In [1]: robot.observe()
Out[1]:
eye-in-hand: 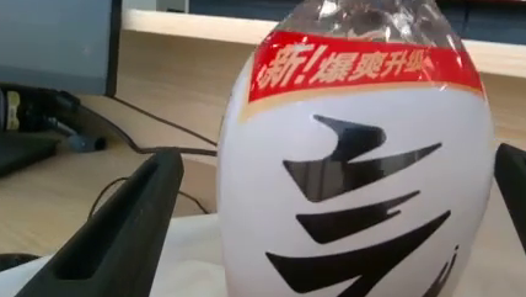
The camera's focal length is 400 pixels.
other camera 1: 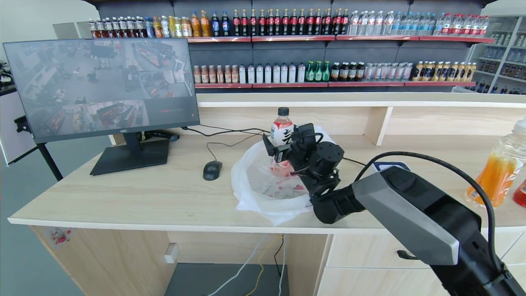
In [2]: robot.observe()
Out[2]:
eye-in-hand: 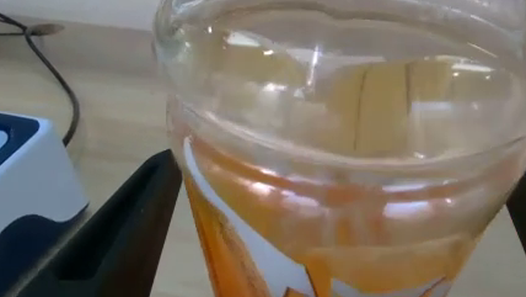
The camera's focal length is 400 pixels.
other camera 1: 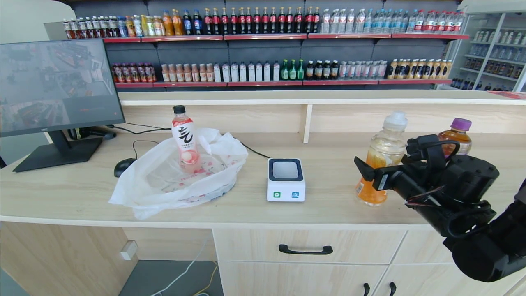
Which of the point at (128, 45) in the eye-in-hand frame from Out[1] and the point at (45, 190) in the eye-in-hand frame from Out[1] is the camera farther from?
The point at (128, 45) in the eye-in-hand frame from Out[1]

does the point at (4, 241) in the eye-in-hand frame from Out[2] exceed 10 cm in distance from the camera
Yep

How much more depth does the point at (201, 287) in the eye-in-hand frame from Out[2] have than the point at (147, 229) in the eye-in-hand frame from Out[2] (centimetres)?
13.4 cm

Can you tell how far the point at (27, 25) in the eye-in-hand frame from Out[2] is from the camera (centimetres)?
60.2 cm

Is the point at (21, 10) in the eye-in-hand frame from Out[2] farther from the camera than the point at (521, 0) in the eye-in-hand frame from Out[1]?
Nope

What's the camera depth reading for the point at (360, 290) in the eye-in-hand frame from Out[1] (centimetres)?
8.2 cm

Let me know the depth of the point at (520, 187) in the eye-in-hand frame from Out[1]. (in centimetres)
10.1 cm

